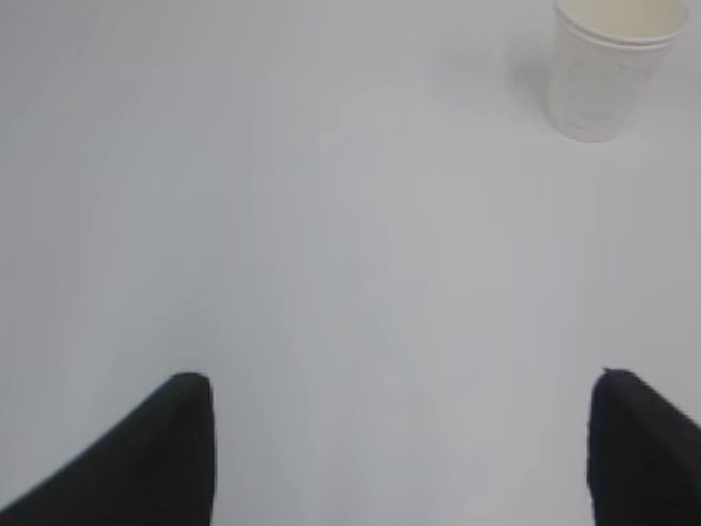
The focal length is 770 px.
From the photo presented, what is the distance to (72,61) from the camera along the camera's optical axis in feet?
1.732

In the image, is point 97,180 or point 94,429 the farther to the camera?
point 97,180

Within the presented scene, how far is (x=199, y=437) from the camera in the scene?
110 mm

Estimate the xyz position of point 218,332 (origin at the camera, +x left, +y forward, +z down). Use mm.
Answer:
(68, 402, 36)

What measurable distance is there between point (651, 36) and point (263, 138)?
24.5cm

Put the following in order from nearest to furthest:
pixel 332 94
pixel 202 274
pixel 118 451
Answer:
1. pixel 118 451
2. pixel 202 274
3. pixel 332 94

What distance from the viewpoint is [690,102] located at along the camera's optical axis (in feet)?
1.660

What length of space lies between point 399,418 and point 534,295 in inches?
4.10

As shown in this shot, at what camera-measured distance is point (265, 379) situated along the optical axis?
38.6cm

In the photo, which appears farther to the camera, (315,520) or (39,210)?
(39,210)

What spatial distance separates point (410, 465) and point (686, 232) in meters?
0.216

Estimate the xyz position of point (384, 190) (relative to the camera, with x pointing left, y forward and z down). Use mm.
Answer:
(-20, 460, -44)

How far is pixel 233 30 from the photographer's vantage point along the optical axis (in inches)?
21.62

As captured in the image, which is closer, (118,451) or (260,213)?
(118,451)

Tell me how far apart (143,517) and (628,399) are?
63 millimetres

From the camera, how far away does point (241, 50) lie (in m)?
0.537

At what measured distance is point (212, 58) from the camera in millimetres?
531

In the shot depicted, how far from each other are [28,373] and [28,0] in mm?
312

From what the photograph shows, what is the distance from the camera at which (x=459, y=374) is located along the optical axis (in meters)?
0.387

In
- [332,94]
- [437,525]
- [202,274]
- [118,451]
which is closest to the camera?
[118,451]

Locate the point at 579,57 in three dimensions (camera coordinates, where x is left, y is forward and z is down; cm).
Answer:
(-13.3, 43.7, -11.9)

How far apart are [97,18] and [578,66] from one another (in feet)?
1.112

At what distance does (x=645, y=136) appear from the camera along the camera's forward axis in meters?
0.488
